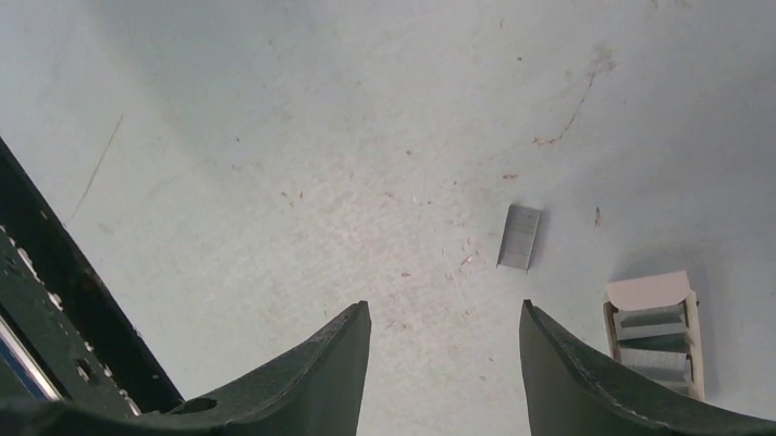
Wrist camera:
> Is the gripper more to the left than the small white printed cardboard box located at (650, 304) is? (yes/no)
yes
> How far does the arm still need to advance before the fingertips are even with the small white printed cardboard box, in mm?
13 millimetres in the pointing direction.
